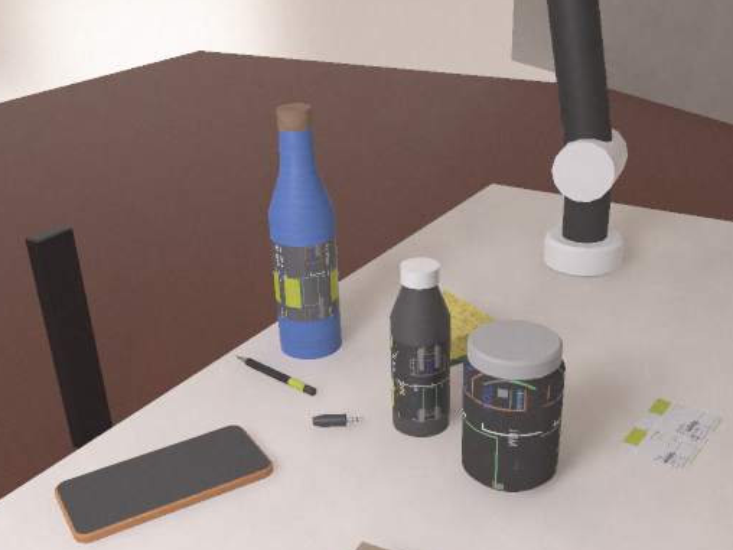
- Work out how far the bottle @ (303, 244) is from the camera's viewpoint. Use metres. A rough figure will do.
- 0.79 meters
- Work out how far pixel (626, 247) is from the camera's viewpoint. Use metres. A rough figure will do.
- 1.05 meters
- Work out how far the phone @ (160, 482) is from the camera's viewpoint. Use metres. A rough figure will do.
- 0.66 meters
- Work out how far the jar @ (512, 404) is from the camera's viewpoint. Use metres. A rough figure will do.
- 0.61 meters
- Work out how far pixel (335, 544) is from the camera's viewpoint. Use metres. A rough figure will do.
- 0.60 meters
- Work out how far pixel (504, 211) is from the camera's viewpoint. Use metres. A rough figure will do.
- 1.18 meters
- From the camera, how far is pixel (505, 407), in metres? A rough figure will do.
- 0.61 meters
